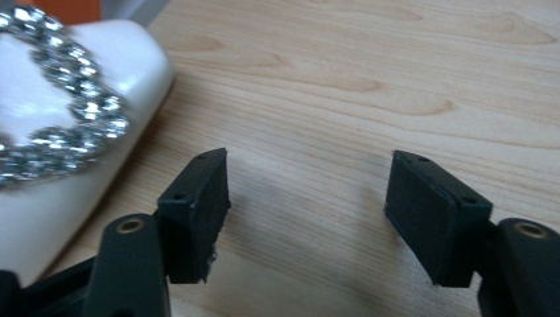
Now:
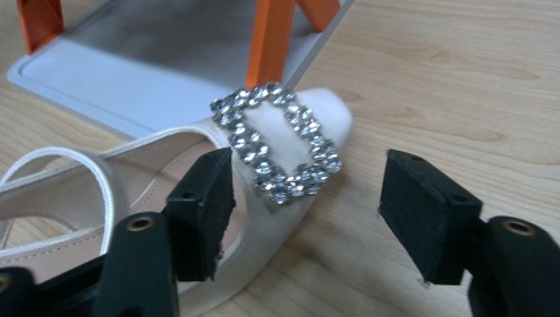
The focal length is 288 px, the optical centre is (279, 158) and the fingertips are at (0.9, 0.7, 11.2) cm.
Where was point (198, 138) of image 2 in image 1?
out of view
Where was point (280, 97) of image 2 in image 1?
[33, 27]
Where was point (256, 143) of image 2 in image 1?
out of view
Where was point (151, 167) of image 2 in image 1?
out of view
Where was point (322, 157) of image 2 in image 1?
[93, 114]
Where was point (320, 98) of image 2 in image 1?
[112, 32]
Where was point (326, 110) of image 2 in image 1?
[121, 48]
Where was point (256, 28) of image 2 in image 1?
out of view
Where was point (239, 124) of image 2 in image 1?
out of view
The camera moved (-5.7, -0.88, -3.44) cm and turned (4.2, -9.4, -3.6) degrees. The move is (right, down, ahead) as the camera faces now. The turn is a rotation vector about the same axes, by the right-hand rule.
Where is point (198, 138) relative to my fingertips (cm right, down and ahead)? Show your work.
Same point in image 1: out of view, so can't triangulate
Depth by eye ≈ 14.5 cm
Right of the camera = (x - centre x) × depth / focal length = (198 - 279) × 14.5 / 288 = -4.1 cm
Down from the camera = (y - centre y) × depth / focal length = (138 - 158) × 14.5 / 288 = -1.0 cm
From the fingertips = (right, down, depth) - fingertips = (-4.1, -1.0, 14.5) - (0.9, 0.7, 11.2) = (-5.0, -1.7, 3.3) cm
Between the fingers? no
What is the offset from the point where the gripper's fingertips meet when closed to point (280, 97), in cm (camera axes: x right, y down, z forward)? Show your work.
Same point in image 1: (33, 27)
Lens distortion: small
Without the rotation = (33, 27) rotated by (-4.2, 9.4, 3.6) degrees = (117, 53)
Shift in x = 117 - 280 = -163 px
Pixels from centre = 117 - 279 = -162 px
Depth = (focal length × move right - pixels from centre × move ahead) / shift = (288 × (-5.7) - (-162) × (-3.44)) / (-163) = (-1641.6 - 557.28) / (-163) = -2198.88 / (-163) = 13.5 cm
Right of the camera = (x - centre x) × depth / focal length = (280 - 279) × 13.5 / 288 = 0.0 cm
Down from the camera = (y - centre y) × depth / focal length = (97 - 158) × 13.5 / 288 = -2.9 cm
From the fingertips = (right, down, depth) - fingertips = (0.0, -2.9, 13.5) - (0.9, 0.7, 11.2) = (-0.9, -3.6, 2.3) cm
Between the fingers? no
